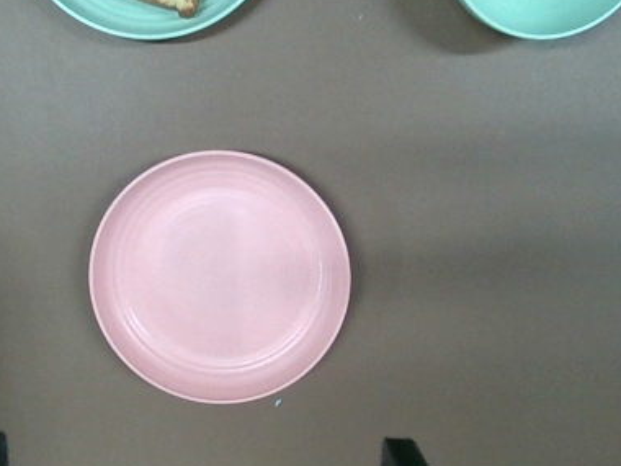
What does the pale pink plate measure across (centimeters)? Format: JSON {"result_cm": 20.3}
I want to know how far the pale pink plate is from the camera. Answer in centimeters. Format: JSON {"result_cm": 50.2}
